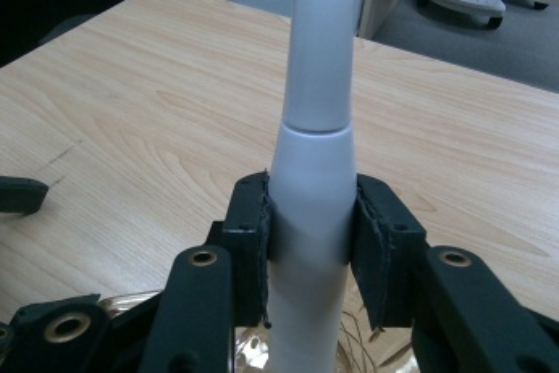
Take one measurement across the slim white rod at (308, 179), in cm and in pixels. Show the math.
True span ≈ 2.1 cm
Edges: (270, 179), (354, 179)
Apparent span = 354 − 270 = 84 px
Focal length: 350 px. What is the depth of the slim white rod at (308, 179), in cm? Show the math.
Depth = focal length × true span ÷ apparent span = 350 × 2.1 ÷ 84 = 8.8 cm
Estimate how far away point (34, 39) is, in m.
1.282
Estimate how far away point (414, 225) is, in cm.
7.6
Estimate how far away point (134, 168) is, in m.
0.268
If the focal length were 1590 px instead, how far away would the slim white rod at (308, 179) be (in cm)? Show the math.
Depth = focal length × true span ÷ apparent span = 1590 × 2.1 ÷ 84 = 39.8 cm
